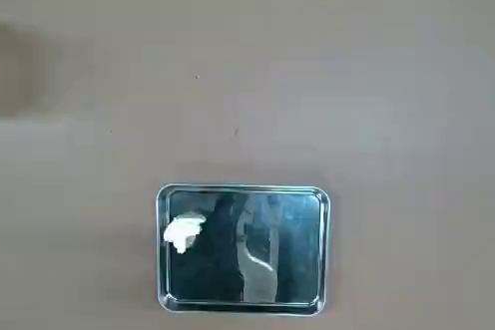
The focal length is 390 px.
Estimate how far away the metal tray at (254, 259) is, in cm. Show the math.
Real span ~ 27.0 cm
Edges: (156, 246), (327, 251)
Apparent span = sqrt((327 - 156)**2 + (251 - 246)**2) = 171 px
Distance from the camera = focal length * real span / apparent span = 390 * 27.0 / 171 = 61.6 cm
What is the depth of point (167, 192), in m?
0.598
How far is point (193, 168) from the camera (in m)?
0.598
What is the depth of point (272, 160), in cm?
59.4
